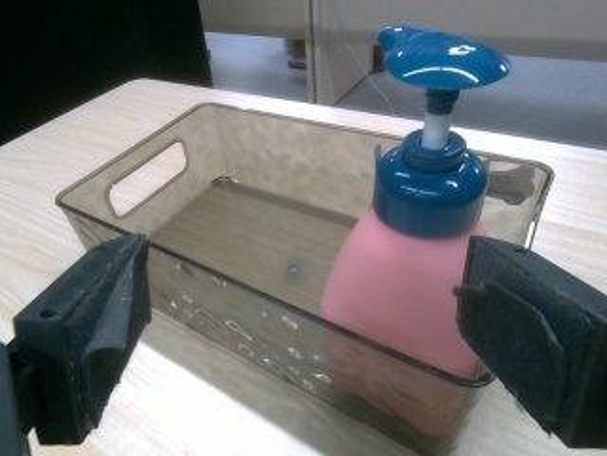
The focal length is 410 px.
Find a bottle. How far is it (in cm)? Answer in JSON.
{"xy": [397, 268], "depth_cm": 14.7}
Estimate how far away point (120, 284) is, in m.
0.08
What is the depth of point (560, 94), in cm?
177.2
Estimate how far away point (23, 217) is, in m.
0.39
